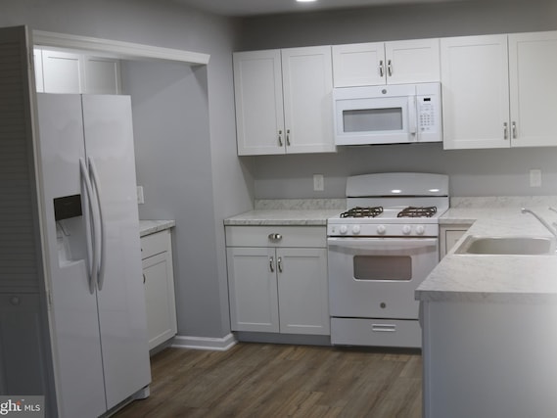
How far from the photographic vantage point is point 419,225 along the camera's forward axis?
4.51 metres

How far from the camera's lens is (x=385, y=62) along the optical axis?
15.9ft

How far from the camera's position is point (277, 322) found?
495 cm

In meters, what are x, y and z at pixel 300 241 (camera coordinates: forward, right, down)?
(4.85, 0.14, 0.21)

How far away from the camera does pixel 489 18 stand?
4.84 metres

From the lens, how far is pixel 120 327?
375 cm

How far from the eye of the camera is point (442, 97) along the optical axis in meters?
4.74

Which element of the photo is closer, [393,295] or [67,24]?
[67,24]

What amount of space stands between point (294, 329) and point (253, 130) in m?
1.40

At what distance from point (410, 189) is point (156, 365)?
6.82ft

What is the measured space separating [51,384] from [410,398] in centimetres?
185

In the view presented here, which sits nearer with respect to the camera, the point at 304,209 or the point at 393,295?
the point at 393,295

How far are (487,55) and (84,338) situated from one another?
2979mm

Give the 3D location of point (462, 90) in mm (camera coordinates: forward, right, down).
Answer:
(4717, 1183, -761)

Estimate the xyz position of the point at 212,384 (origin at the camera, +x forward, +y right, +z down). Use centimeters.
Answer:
(425, -38, 101)

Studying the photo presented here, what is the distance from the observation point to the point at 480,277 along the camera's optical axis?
2.67 metres

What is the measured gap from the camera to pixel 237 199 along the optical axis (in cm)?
522

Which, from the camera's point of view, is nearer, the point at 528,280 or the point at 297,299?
the point at 528,280

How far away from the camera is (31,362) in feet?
9.90

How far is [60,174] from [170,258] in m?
1.67

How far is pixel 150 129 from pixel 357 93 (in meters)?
1.40

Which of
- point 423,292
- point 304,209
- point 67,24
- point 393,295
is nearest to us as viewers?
point 423,292

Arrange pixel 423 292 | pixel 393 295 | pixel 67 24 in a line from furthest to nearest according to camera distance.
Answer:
pixel 393 295 > pixel 67 24 > pixel 423 292
